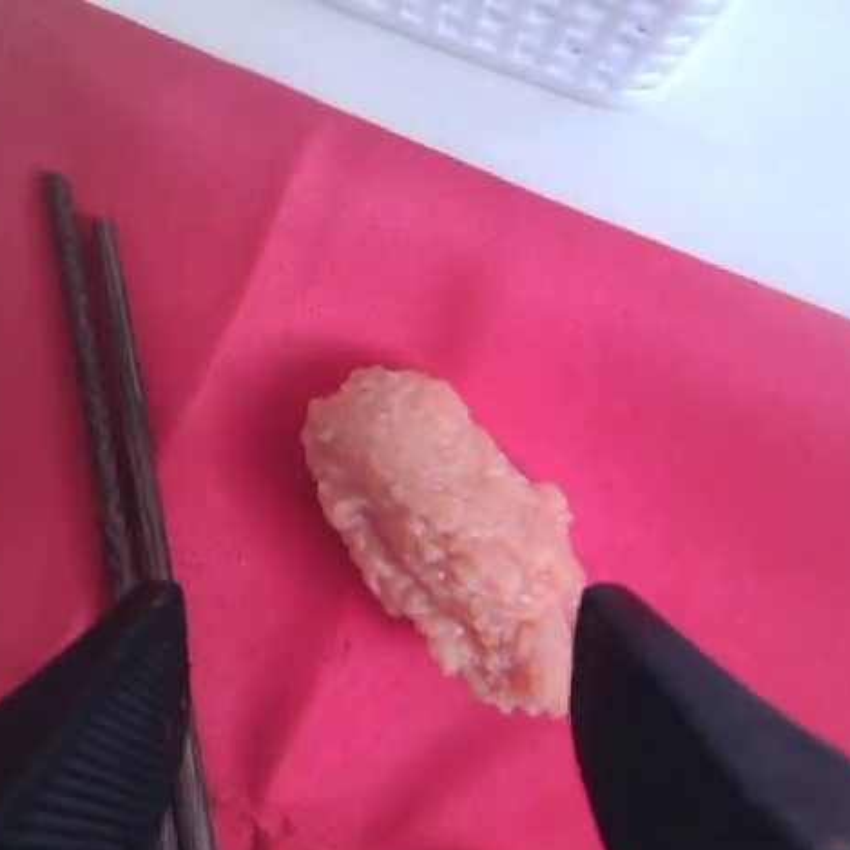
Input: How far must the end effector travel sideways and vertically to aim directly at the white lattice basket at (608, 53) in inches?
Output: 1.7 inches right / 3.0 inches up
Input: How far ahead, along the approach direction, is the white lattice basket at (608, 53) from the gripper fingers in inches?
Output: 3.3 inches
